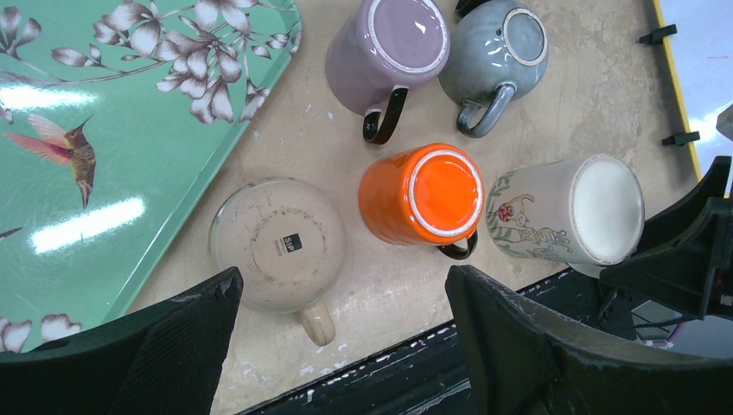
Which way should I slide the picture under the crop box to centre the handle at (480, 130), left or right?
=> left
Scanning sideways across the image, starting from which edge, left or right, would the handle turn up sooner?
=> right
